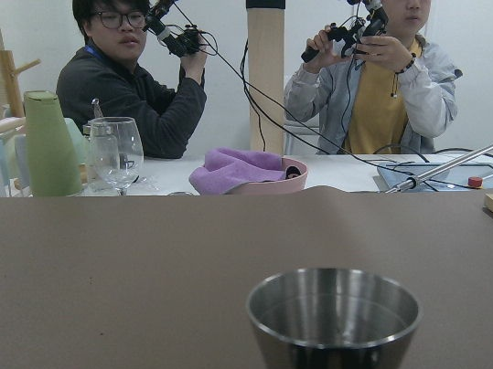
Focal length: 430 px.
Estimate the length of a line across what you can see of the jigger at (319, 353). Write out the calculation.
Physical size ≈ 5.3 cm
Edges: (262, 353), (403, 353)
Size in pixels = 403 − 262 = 141 px
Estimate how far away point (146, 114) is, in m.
1.171
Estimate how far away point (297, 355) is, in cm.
14.4
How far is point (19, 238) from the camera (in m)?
0.464
